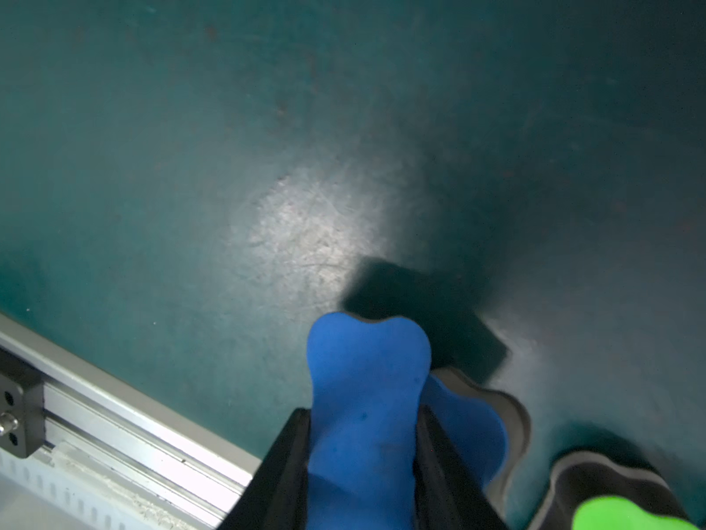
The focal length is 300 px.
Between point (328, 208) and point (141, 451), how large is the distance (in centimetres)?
17.9

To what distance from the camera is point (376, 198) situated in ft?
0.341

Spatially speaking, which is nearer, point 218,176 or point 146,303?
point 218,176

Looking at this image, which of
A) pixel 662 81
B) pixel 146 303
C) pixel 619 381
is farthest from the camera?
pixel 146 303

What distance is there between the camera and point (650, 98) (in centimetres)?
8.0

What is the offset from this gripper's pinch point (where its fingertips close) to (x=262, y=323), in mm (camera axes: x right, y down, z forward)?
(-44, -26, 35)

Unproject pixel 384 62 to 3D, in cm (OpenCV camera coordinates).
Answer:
(1.0, -5.8, 9.1)

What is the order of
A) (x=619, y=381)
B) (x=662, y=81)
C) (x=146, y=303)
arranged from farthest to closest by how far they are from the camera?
(x=146, y=303), (x=619, y=381), (x=662, y=81)

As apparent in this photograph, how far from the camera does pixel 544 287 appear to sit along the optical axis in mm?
101

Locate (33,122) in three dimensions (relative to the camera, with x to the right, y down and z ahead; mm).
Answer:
(-137, -57, 125)

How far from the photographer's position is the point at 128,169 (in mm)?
122

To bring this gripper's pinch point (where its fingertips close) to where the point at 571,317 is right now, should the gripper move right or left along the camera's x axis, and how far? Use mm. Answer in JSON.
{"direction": "right", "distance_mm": 70}

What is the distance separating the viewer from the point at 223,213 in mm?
118

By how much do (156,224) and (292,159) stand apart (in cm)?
6.9

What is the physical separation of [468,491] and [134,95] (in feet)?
0.518

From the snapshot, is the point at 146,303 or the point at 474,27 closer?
the point at 474,27

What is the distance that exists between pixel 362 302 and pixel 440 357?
0.118 ft

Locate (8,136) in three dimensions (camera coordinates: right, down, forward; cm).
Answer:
(-15.4, -5.4, 13.0)

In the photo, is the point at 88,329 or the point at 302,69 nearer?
the point at 302,69

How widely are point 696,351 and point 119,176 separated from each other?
0.220 metres

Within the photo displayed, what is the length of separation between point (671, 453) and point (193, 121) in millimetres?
208

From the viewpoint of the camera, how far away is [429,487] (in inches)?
2.92

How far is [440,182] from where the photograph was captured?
98 mm

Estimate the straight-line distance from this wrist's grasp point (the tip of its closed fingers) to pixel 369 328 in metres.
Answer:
0.030

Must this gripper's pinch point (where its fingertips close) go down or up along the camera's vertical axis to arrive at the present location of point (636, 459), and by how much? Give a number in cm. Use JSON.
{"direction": "down", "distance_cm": 1.8}

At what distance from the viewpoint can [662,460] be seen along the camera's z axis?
0.363 feet

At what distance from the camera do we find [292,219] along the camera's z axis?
113 millimetres
